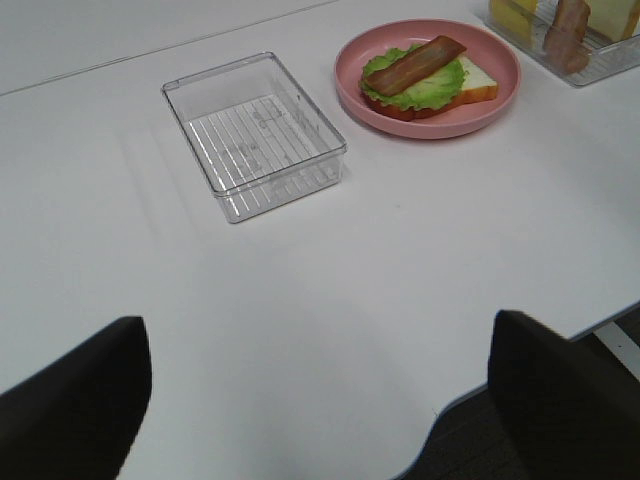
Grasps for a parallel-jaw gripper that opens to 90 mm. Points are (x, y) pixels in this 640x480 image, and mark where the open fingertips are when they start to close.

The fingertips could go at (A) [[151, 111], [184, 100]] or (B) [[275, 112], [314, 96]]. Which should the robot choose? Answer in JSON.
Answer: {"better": "B", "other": "finger_hits_object"}

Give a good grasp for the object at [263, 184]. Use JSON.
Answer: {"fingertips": [[281, 120], [315, 97]]}

